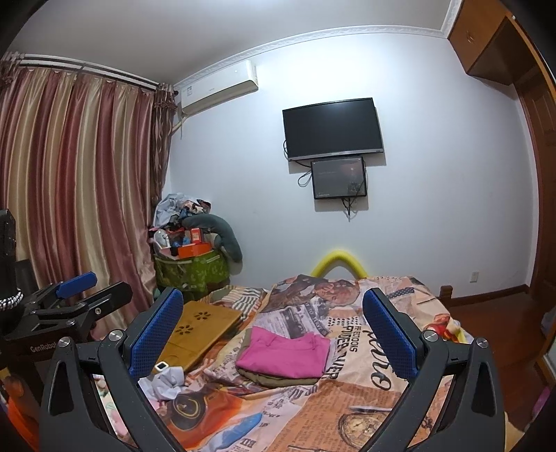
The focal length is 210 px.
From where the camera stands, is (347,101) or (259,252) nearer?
(347,101)

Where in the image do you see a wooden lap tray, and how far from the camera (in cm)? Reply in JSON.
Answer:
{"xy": [197, 330], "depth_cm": 79.7}

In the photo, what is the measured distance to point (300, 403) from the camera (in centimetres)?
36.1

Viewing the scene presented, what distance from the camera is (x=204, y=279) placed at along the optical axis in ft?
5.333

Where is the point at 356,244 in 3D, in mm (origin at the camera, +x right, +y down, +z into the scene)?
(642, 102, 1555)

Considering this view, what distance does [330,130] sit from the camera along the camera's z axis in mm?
1418

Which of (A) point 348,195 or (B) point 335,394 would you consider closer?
(B) point 335,394

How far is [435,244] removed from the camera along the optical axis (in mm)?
1311

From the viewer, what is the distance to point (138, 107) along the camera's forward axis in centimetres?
163.3

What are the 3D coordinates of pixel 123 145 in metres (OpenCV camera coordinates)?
(-1.380, -0.798, 1.520)

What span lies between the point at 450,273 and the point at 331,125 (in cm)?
152.3

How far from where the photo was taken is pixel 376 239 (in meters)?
1.491

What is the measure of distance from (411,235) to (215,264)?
161.1cm

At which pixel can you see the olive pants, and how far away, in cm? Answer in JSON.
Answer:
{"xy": [278, 379], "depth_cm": 47.8}

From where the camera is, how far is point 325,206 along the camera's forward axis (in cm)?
159.8

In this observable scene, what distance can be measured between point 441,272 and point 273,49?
97.01 inches

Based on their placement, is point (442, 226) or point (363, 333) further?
point (442, 226)

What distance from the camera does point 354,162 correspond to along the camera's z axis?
4.569 ft

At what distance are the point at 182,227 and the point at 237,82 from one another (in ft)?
4.612
